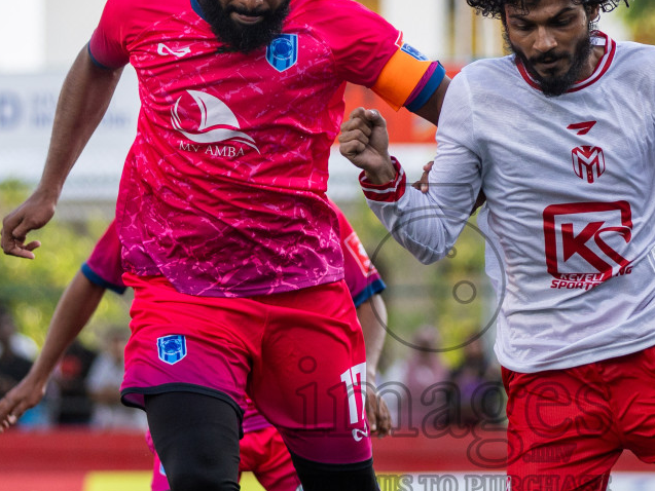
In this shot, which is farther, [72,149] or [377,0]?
[377,0]

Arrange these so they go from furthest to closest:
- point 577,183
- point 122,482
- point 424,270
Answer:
point 424,270, point 122,482, point 577,183

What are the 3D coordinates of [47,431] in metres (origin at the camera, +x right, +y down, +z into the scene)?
(-2.31, 1.55, 14.58)

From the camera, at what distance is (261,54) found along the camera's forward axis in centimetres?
480

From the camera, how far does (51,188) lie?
5.13 meters

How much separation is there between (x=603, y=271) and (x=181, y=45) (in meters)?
1.32

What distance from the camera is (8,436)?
14.6 metres

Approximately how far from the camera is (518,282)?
461 cm

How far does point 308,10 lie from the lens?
4.89 metres

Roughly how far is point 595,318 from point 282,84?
3.54 feet

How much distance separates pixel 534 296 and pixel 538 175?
12.7 inches

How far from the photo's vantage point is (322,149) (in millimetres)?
4934

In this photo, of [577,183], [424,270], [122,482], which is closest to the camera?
[577,183]

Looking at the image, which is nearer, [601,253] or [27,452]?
[601,253]

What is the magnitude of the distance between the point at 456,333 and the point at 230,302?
1224cm

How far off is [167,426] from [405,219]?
0.82 m

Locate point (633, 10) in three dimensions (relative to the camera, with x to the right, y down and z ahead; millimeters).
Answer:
(3490, -2679, 19836)

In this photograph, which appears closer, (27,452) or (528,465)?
(528,465)

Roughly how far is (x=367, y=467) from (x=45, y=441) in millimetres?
9988

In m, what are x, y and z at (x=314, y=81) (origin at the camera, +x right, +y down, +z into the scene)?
(-0.04, -0.45, 4.86)

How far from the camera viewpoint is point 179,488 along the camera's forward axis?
4492 mm

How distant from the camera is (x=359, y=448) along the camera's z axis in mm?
4830

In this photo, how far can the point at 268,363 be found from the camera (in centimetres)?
481
